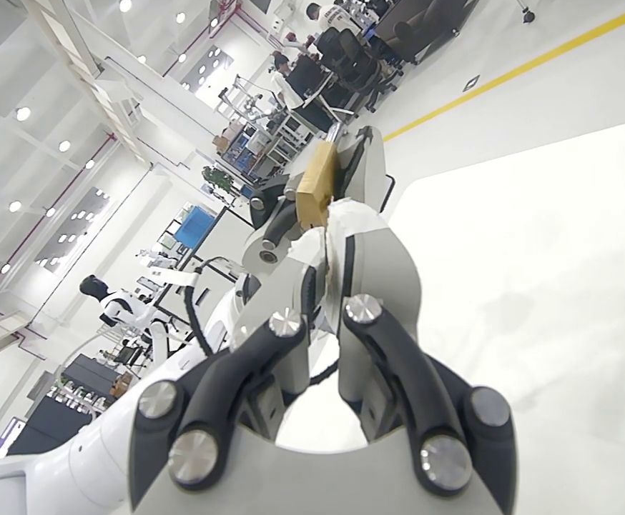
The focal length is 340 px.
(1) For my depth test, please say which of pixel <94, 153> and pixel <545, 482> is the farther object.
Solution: pixel <94, 153>
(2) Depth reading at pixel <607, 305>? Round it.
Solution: about 28 cm
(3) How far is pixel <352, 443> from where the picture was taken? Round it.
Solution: about 44 cm
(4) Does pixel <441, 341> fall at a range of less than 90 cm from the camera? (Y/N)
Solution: Y
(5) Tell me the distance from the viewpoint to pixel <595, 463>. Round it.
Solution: about 23 cm
